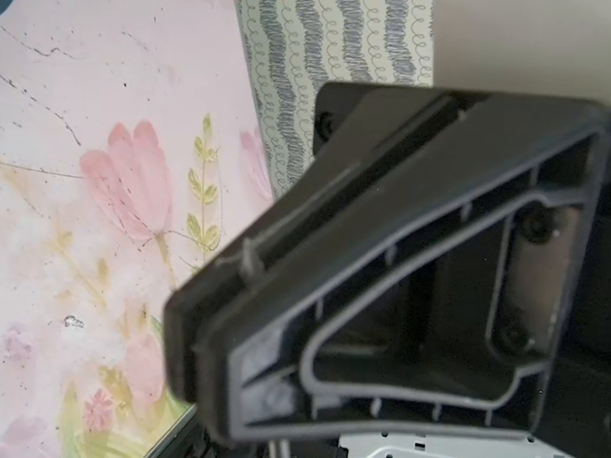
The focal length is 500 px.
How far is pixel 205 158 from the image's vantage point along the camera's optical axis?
1.783 ft

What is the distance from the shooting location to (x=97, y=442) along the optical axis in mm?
376

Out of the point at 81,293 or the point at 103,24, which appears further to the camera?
the point at 103,24

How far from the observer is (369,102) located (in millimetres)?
119

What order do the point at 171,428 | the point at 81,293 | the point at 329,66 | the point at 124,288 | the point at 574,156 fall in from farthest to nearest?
the point at 329,66 → the point at 171,428 → the point at 124,288 → the point at 81,293 → the point at 574,156

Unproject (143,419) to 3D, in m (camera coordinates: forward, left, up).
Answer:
(0.423, 0.143, -0.157)

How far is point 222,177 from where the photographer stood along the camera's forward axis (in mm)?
567

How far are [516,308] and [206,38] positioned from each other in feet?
1.742

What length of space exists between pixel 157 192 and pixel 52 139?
0.380 ft

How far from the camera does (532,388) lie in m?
0.101

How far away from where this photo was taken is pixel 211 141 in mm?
557

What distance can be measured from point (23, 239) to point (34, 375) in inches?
3.49

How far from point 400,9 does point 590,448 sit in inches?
23.86

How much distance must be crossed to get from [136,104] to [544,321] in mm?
422

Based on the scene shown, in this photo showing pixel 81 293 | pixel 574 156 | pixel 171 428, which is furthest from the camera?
pixel 171 428

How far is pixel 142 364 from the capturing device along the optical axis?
16.87 inches

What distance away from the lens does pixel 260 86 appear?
0.731m

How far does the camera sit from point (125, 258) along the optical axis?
421 millimetres

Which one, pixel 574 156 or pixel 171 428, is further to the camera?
pixel 171 428

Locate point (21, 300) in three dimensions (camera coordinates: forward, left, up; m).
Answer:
(0.329, 0.195, -0.046)

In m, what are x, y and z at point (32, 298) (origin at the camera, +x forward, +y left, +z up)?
(0.336, 0.191, -0.046)

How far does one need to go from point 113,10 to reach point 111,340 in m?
0.264
